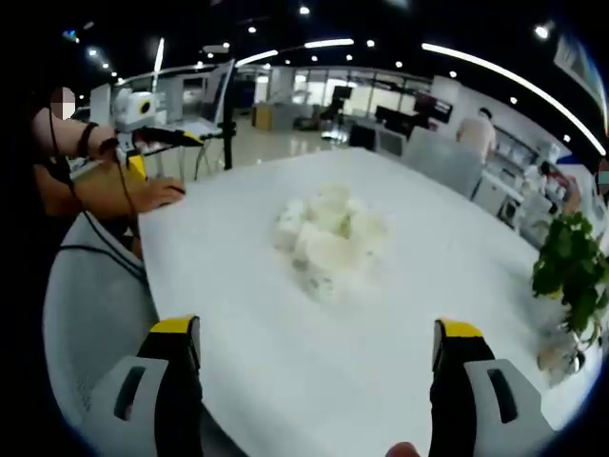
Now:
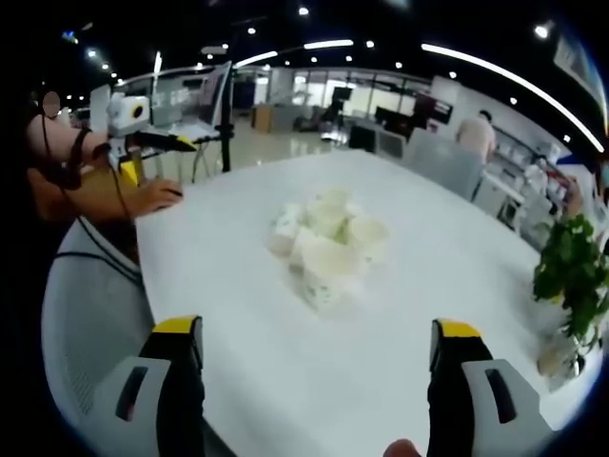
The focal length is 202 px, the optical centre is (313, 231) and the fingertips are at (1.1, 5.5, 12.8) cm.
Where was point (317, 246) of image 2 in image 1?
[320, 240]
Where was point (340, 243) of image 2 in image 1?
[342, 237]
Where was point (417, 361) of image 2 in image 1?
[418, 358]
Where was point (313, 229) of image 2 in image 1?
[316, 224]
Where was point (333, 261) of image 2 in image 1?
[335, 255]
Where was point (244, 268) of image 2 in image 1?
[247, 263]
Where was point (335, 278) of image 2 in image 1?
[338, 272]
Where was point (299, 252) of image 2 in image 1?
[302, 247]
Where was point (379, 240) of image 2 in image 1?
[380, 235]
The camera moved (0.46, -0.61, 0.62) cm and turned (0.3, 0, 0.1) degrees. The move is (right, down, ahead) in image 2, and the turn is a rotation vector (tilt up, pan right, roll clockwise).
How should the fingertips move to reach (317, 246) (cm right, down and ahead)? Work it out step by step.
Same point in image 1: (320, 240)
Lens distortion: small
Corrected for the turn = (320, 240) rotated by (-0.3, 0, -0.1) degrees = (320, 241)
Shift in y = 241 - 246 = -5 px, too small to triangulate
Depth ≈ 31.5 cm
Right of the camera = (x - centre x) × depth / focal length = (317 - 313) × 31.5 / 202 = 0.6 cm
Down from the camera = (y - centre y) × depth / focal length = (246 - 231) × 31.5 / 202 = 2.3 cm
From the fingertips = (right, down, depth) - fingertips = (0.6, 2.3, 31.5) - (1.1, 5.5, 12.8) = (-0.5, -3.2, 18.7) cm
Between the fingers? no
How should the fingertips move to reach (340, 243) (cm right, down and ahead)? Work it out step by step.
Same point in image 1: (342, 237)
Lens distortion: small
Corrected for the turn = (342, 237) rotated by (-0.3, 0, -0.1) degrees = (342, 238)
Shift in y = 238 - 243 = -5 px, too small to triangulate
Depth ≈ 36.4 cm
Right of the camera = (x - centre x) × depth / focal length = (340 - 313) × 36.4 / 202 = 4.9 cm
Down from the camera = (y - centre y) × depth / focal length = (243 - 231) × 36.4 / 202 = 2.2 cm
From the fingertips = (right, down, depth) - fingertips = (4.9, 2.2, 36.4) - (1.1, 5.5, 12.8) = (3.8, -3.3, 23.6) cm
Between the fingers? no
